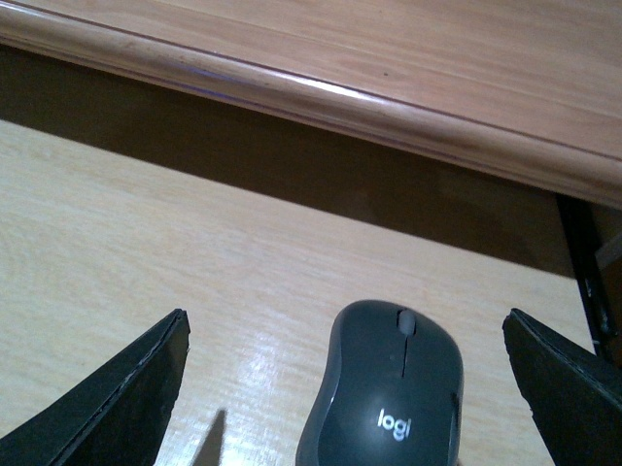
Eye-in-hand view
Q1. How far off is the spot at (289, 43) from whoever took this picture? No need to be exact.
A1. 199 millimeters

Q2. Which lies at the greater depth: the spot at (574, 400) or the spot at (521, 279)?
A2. The spot at (521, 279)

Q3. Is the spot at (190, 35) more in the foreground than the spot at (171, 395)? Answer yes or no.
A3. No

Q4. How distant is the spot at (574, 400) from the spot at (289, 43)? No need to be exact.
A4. 192 millimeters

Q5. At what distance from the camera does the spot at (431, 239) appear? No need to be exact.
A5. 233 millimeters

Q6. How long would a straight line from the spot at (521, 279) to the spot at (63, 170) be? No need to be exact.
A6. 279 millimeters

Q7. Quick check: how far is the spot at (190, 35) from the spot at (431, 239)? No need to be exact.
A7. 173 millimeters

